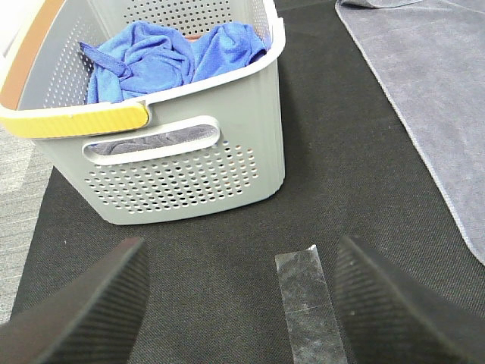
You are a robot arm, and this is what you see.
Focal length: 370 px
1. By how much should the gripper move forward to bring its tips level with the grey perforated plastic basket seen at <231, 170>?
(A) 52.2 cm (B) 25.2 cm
B
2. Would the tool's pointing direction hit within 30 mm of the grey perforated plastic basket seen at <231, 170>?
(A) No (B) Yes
A
